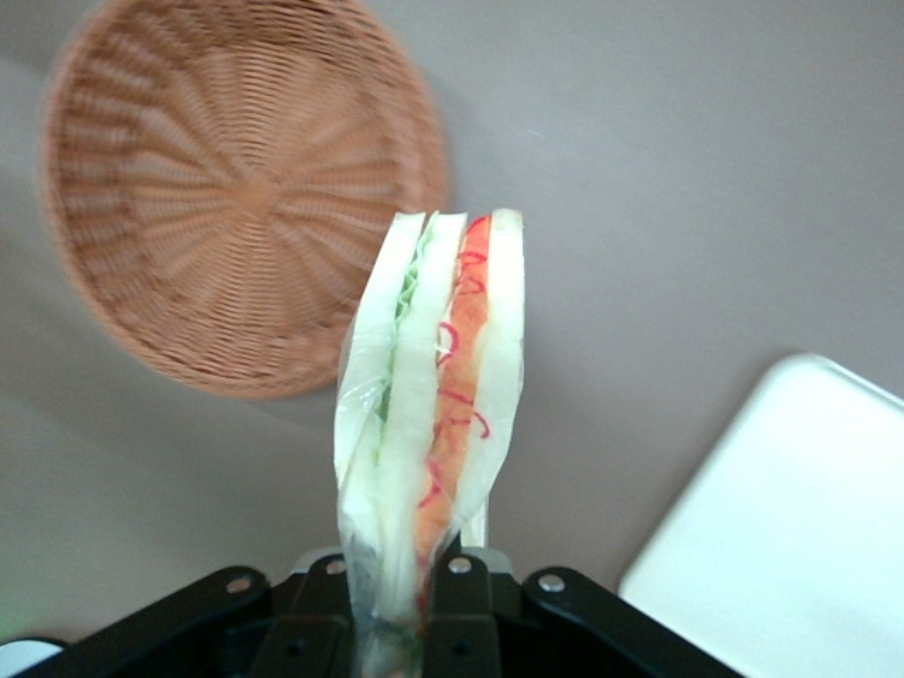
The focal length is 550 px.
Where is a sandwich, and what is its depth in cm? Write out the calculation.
Pixel: (431, 410)
Edge pixels: (336, 428), (506, 454)
Size in the image = √((506 - 336)² + (454 - 428)²) = 172 px
Real size ≈ 4.5 cm
Distance from the camera = focal length × real size / size in the image = 550 × 4.5 / 172 = 14.4 cm
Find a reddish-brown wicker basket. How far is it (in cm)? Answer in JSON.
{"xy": [233, 191], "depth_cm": 41.7}
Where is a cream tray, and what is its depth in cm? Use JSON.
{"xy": [791, 551], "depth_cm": 44.0}
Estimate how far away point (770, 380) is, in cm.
41.5
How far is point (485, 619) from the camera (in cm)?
9.3
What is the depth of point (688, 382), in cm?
42.5
